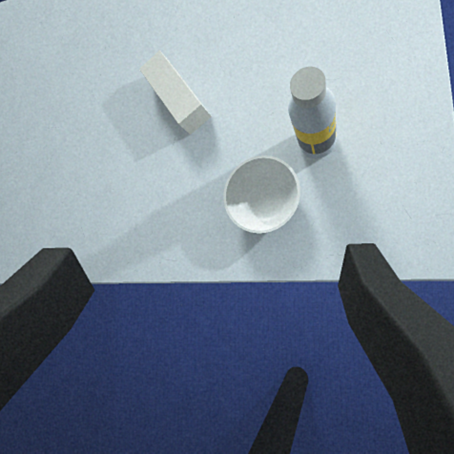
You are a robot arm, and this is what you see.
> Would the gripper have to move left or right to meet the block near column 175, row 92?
Left
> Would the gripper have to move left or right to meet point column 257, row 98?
Right
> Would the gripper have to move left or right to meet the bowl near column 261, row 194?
Right
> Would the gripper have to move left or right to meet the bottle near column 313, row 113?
Right
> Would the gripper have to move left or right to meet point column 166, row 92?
Left
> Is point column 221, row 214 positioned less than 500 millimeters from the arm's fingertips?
Yes
